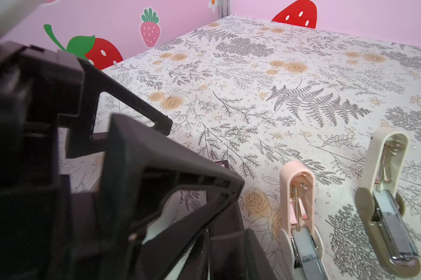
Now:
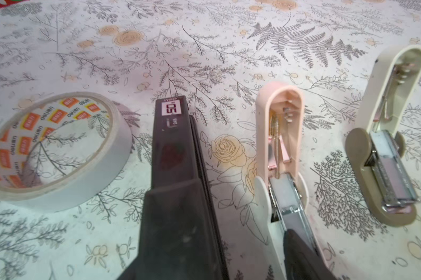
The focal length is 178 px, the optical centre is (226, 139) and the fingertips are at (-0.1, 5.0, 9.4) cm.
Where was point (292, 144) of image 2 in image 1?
[308, 205]
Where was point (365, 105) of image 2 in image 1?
[367, 169]
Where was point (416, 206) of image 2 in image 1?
[420, 260]
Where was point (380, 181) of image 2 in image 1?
[386, 235]
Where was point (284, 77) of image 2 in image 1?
[299, 136]
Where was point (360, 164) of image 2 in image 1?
[368, 219]
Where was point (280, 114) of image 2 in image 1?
[298, 183]
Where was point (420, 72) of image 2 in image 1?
[406, 148]
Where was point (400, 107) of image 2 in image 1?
[396, 172]
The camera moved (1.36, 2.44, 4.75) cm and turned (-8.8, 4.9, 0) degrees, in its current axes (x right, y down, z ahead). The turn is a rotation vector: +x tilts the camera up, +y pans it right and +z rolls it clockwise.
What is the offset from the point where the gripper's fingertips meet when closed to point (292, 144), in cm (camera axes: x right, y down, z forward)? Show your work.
Match in image 1: (308, 205)
Lens distortion: small, but non-square pixels can throw off triangulation
Estimated depth ≈ 10.7 cm
Right of the camera = (x − centre x) × depth ÷ focal length = (292 − 226) × 10.7 ÷ 178 = 4.0 cm
Down from the camera = (y − centre y) × depth ÷ focal length = (144 − 139) × 10.7 ÷ 178 = 0.3 cm
Offset = (right, down, depth) − fingertips = (4.0, 0.3, 10.7) − (-0.1, 5.0, 9.4) = (4.1, -4.7, 1.3) cm
Would closing now pinch that exact spot? no
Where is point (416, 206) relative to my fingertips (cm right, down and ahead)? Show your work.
Match in image 1: (420, 260)
Lens distortion: small
With the camera's turn undone = (420, 260) rotated by (8.8, -4.9, 0) degrees = (376, 216)
Shift in x = 376 − 416 = -40 px
Pixels from centre = 376 − 226 = 150 px
Depth = (focal length × move right − pixels from centre × move ahead) ÷ shift = (178 × 1.36 − 150 × 4.75) ÷ (-40) = (242.08 − 712.5) ÷ (-40) = -470.42 ÷ (-40) = 11.8 cm
Right of the camera ≈ 12.7 cm
Down from the camera ≈ 4.2 cm
Offset = (right, down, depth) − fingertips = (12.7, 4.2, 11.8) − (-0.1, 5.0, 9.4) = (12.8, -0.8, 2.4) cm
Would closing now pinch that exact spot? no
